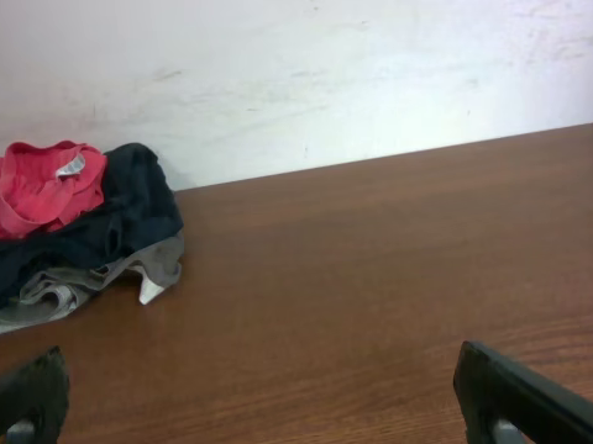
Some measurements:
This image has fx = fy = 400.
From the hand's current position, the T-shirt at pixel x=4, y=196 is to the left.
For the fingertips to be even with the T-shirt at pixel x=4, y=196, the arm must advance 30.0 cm.
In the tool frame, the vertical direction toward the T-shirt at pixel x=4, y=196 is down.
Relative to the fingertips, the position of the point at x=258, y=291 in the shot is higher.
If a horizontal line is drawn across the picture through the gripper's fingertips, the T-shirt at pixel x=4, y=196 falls above it.
